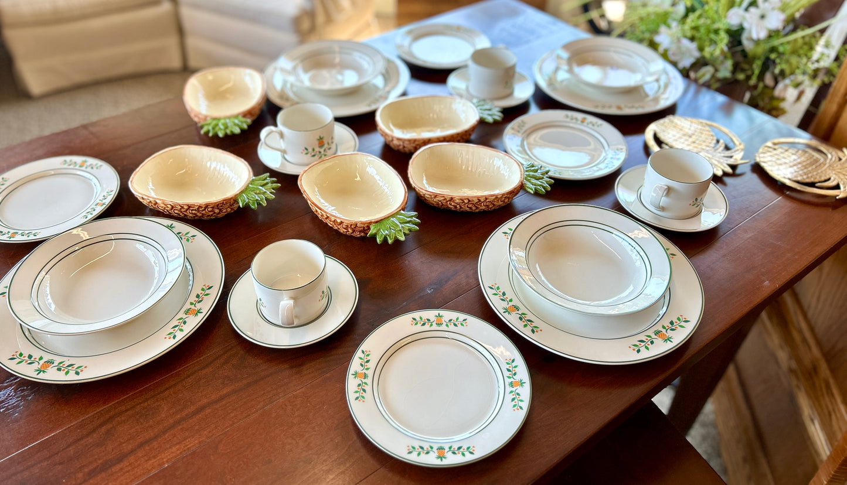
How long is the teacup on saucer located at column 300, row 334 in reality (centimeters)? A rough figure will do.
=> About 15 centimeters.
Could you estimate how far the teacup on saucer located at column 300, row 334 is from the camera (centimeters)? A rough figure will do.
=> About 85 centimeters.
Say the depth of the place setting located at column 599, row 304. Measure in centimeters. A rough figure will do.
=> Somewhere near 87 centimeters.
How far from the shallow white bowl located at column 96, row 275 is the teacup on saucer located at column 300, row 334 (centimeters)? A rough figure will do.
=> roughly 27 centimeters
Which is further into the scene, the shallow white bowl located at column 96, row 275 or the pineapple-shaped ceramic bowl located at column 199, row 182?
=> The pineapple-shaped ceramic bowl is deeper.
